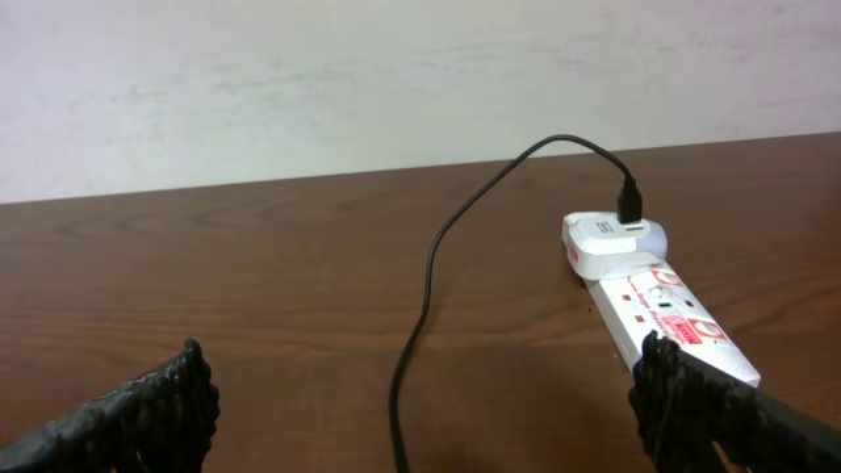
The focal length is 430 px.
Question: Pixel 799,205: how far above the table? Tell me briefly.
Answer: It's 0.0 centimeters up.

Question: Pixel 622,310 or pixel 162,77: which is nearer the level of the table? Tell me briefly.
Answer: It's pixel 622,310.

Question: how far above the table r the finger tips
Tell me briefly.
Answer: The drop is 16.7 centimeters.

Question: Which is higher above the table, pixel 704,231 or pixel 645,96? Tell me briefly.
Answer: It's pixel 645,96.

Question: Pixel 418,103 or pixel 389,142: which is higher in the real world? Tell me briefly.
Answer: Pixel 418,103 is higher.

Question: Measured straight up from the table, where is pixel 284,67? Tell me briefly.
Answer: It's 15.3 centimeters up.

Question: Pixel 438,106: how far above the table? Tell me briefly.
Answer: It's 8.1 centimeters up.

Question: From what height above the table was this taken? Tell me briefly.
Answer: It's 24.7 centimeters up.

